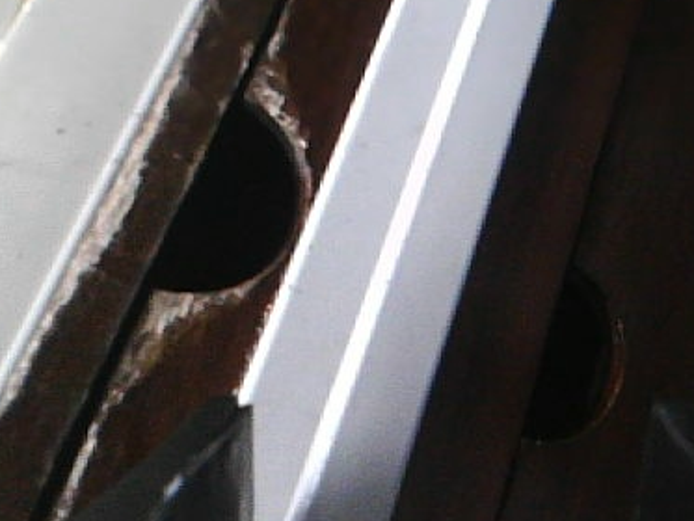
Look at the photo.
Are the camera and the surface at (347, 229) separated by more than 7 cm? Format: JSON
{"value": true}

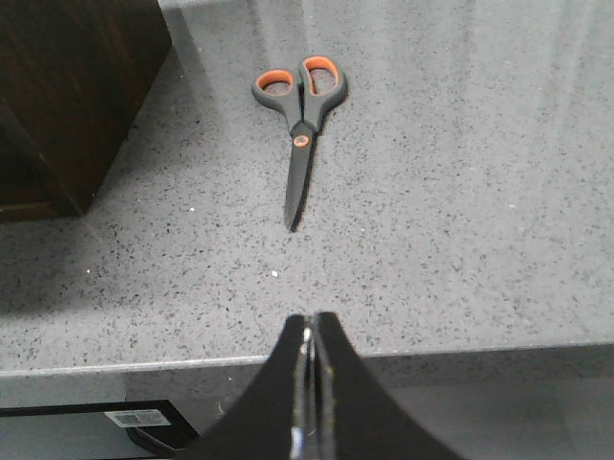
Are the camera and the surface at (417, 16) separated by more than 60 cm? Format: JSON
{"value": false}

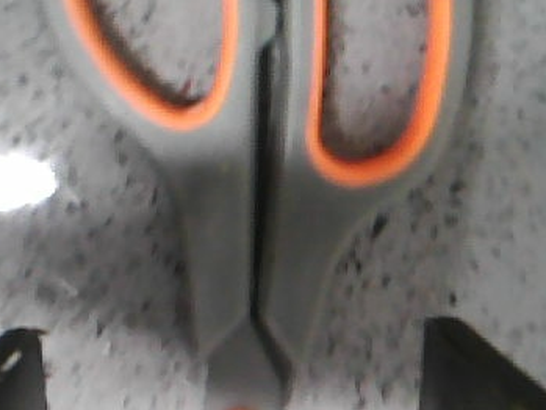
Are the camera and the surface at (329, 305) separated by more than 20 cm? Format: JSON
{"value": false}

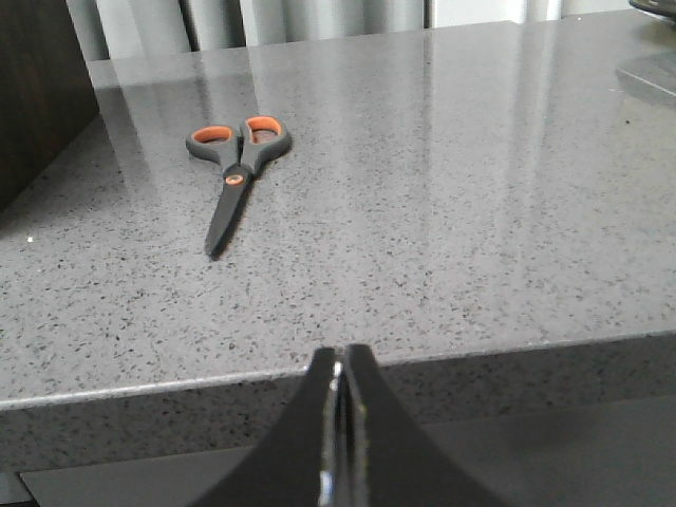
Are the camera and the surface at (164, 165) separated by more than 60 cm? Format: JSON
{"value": false}

